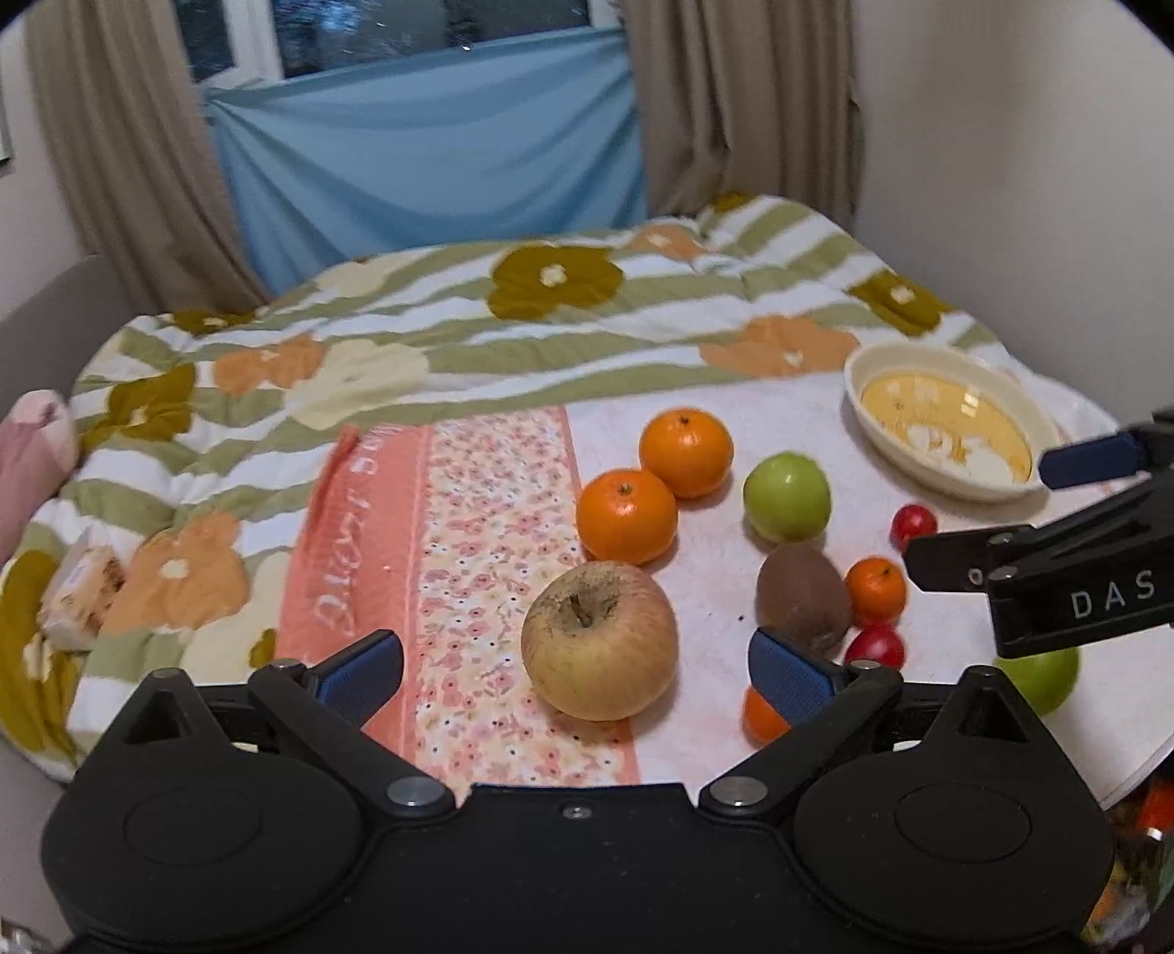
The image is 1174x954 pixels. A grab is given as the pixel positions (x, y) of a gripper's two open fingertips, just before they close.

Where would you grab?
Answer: [[503, 661], [696, 637]]

